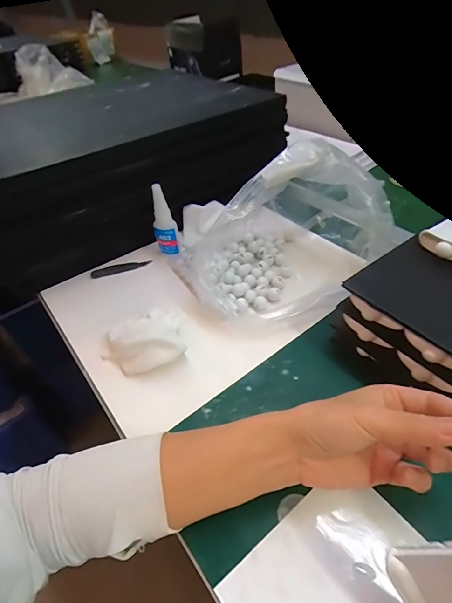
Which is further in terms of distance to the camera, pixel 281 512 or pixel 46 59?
pixel 46 59

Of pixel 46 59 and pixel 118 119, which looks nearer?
pixel 118 119

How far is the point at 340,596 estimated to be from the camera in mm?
234

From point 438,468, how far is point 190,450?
17.0 centimetres

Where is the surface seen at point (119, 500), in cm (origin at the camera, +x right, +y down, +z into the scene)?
(-7.7, 14.4, 24.9)

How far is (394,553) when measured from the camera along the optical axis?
19.7cm

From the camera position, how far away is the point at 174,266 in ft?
1.624

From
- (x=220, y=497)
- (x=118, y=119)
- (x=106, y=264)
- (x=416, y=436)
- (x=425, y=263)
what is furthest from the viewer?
(x=118, y=119)

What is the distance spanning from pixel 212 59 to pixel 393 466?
4.177ft

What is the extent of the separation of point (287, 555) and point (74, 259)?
414 millimetres

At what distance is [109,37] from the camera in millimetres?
1993

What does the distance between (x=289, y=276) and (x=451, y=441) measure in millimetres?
293

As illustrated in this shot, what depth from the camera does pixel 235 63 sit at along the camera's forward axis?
1188 millimetres

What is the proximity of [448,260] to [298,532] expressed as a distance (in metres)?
0.281

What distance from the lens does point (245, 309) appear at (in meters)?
0.429

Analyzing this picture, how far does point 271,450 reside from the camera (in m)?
0.249

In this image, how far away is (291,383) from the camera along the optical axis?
35.6 centimetres

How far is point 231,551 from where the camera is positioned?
0.251 meters

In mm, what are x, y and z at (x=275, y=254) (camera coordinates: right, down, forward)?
(71, -67, 493)

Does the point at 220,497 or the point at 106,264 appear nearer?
the point at 220,497

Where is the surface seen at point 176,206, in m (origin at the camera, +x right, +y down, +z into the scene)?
(-0.076, -0.148, 0.535)

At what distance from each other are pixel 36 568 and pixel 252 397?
0.209 m

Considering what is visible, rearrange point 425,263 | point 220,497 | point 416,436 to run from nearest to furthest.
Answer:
point 416,436
point 220,497
point 425,263
